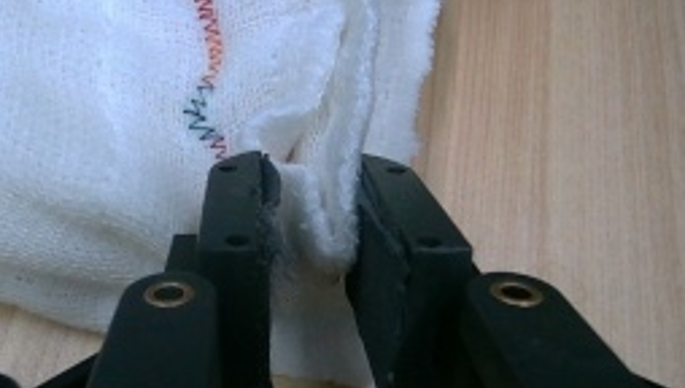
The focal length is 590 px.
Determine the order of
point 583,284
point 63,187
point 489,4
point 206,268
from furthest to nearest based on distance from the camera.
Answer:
point 489,4
point 583,284
point 63,187
point 206,268

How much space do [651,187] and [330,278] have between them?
0.085 m

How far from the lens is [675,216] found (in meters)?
0.137

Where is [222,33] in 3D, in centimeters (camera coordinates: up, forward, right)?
(3.1, 11.2, -2.3)

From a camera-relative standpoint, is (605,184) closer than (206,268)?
No

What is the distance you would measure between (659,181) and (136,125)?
4.52 inches

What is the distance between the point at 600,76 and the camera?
0.507ft

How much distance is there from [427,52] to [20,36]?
0.274 feet

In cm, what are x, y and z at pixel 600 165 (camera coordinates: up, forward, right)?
(0.6, 14.2, 5.8)

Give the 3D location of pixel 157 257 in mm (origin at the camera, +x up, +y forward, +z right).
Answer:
(-10, 93, -31)

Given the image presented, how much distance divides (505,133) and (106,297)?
0.097 metres

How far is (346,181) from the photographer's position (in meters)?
0.096

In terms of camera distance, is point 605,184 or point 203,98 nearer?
point 203,98

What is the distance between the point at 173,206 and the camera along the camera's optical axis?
9.4 centimetres

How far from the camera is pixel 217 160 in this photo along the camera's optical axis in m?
0.100

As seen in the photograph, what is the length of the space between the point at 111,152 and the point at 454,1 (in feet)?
0.338

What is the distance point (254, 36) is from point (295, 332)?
0.176ft

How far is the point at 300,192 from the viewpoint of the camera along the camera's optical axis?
9.6 centimetres

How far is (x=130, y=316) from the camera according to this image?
6.4cm

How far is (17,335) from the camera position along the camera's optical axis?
10.9 centimetres

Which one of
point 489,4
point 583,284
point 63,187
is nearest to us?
point 63,187

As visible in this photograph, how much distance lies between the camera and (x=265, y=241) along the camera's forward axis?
0.085 m
